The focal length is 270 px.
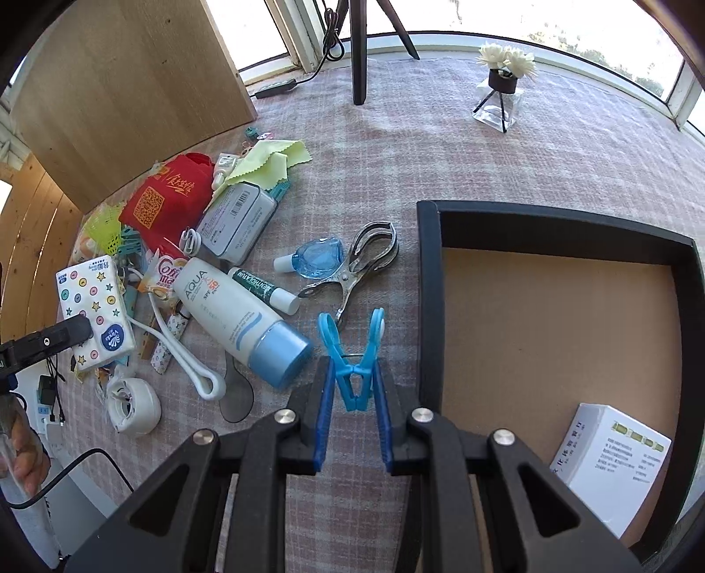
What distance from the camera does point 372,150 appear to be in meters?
0.240

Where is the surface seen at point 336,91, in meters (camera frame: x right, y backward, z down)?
(-0.021, -0.284, -0.266)

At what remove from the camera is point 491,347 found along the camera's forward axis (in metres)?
0.169

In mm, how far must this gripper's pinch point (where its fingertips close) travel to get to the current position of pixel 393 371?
61

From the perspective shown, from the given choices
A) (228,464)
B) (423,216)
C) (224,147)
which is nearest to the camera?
(228,464)

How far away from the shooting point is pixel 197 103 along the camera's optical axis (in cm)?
26.0

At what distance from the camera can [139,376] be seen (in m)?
0.229

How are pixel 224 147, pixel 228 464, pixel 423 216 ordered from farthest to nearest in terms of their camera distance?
pixel 224 147, pixel 423 216, pixel 228 464

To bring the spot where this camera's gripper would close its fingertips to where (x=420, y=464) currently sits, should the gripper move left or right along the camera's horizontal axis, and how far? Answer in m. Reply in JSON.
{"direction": "right", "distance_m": 0.019}

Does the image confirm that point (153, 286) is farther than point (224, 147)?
No

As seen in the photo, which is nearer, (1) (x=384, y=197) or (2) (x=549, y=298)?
(2) (x=549, y=298)

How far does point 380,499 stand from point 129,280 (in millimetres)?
343

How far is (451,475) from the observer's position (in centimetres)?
5.5

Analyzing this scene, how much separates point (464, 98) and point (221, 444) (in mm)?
372

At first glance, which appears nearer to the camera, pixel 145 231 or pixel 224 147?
pixel 145 231

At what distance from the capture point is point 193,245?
0.215 meters

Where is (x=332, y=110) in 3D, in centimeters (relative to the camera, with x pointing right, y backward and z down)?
(-2.5, -27.3, -22.2)

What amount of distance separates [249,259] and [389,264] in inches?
4.93

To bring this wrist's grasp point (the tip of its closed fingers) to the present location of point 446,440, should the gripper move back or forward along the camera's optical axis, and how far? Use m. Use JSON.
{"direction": "back", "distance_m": 0.062}

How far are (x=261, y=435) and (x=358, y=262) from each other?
149 mm

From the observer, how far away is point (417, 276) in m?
0.197

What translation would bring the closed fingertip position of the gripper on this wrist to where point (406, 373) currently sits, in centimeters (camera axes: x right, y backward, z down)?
(3.6, -5.0, 1.8)

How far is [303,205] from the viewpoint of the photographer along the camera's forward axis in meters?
0.231

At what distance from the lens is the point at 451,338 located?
17.8 cm

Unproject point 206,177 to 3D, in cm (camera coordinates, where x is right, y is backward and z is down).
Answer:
(-15.0, -23.1, -12.0)

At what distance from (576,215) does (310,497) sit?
0.284 m

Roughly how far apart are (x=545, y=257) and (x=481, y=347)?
9.2 cm
